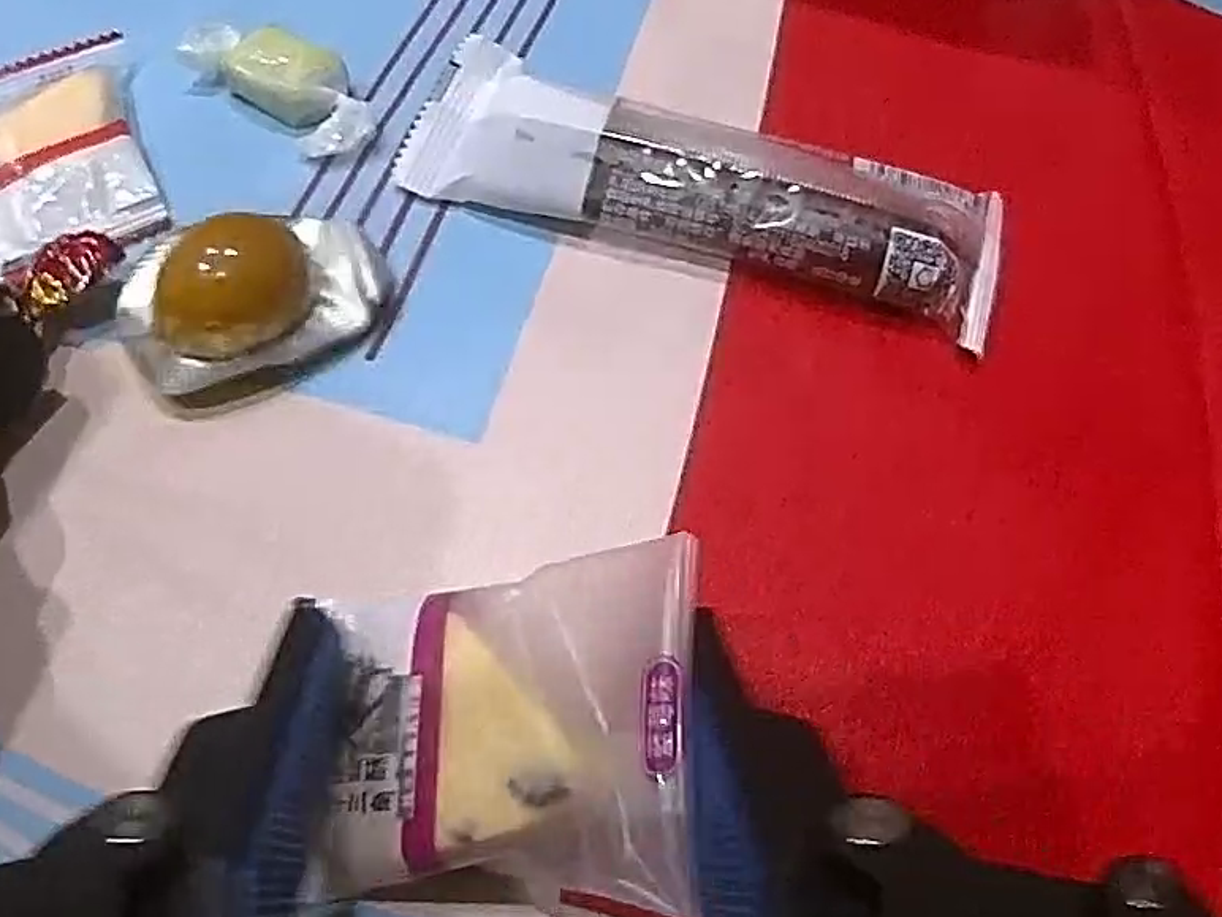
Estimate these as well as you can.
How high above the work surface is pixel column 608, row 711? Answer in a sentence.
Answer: It's 1.7 cm up.
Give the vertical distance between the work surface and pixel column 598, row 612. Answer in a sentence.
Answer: It's 1.7 cm up.
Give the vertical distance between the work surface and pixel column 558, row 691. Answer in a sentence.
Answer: It's 1.5 cm up.
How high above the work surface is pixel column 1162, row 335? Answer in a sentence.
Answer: It's 0.0 cm up.
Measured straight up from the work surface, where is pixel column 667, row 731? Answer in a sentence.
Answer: Its height is 1.9 cm.
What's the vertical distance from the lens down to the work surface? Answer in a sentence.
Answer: The camera is at 12.7 cm.
